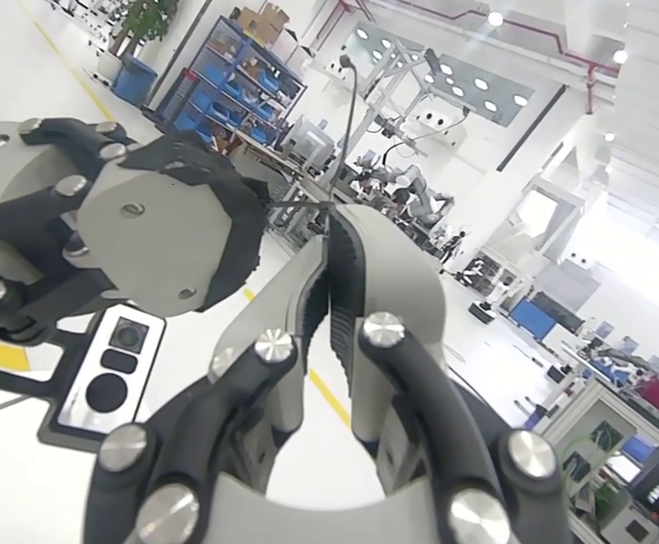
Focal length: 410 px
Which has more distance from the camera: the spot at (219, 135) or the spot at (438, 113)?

spot at (438, 113)

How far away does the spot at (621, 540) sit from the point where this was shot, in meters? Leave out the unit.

2.57

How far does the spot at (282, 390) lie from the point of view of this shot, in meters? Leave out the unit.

0.09

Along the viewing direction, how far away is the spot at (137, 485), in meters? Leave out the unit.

0.07

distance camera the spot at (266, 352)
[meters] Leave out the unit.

0.09

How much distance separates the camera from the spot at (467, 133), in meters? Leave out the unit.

6.56

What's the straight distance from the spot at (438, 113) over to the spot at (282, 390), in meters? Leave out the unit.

7.10

